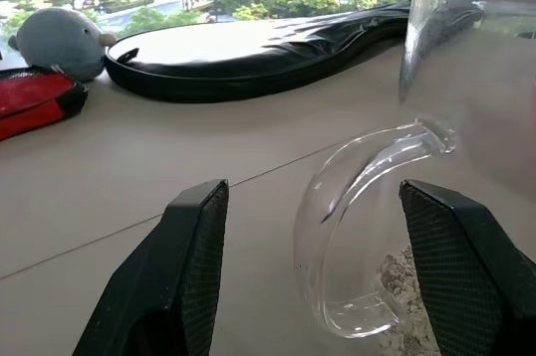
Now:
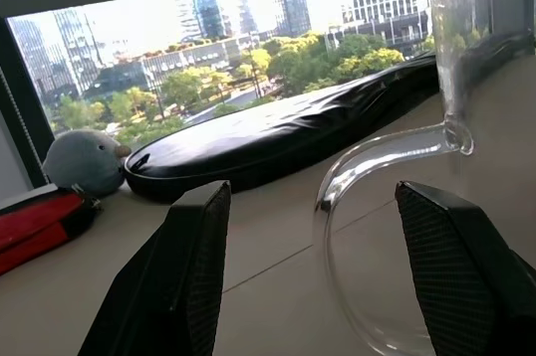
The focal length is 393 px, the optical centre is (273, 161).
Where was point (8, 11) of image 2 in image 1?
out of view
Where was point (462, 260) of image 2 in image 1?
on the gripper
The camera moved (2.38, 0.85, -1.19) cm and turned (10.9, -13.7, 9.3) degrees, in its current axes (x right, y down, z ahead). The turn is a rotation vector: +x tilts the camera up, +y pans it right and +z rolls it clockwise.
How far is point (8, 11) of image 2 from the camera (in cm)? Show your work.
Same point in image 1: out of view, so can't triangulate
Depth ~ 49.9 cm
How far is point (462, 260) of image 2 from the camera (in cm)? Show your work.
Same point in image 1: it moves with the camera, so can't triangulate
Depth ~ 6.7 cm
